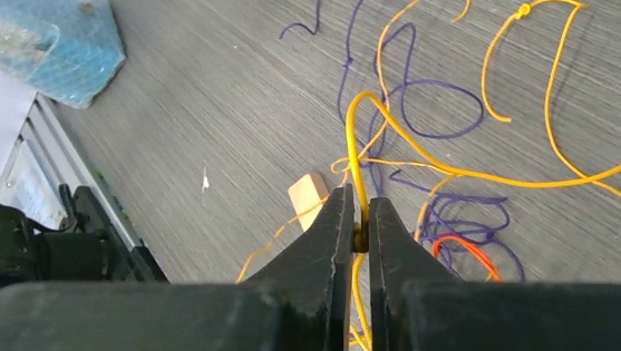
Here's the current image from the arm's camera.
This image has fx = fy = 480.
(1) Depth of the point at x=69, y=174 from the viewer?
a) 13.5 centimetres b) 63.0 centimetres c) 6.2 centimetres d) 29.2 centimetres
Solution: b
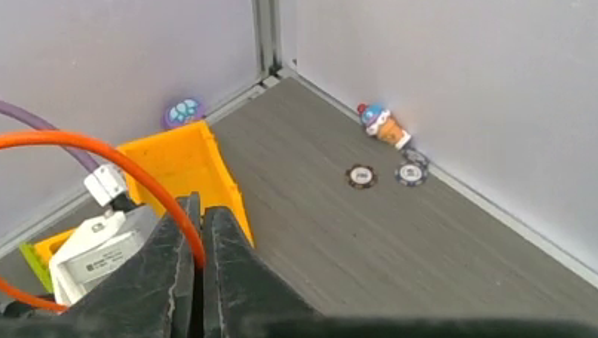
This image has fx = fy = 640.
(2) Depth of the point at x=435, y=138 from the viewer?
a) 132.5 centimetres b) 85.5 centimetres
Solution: b
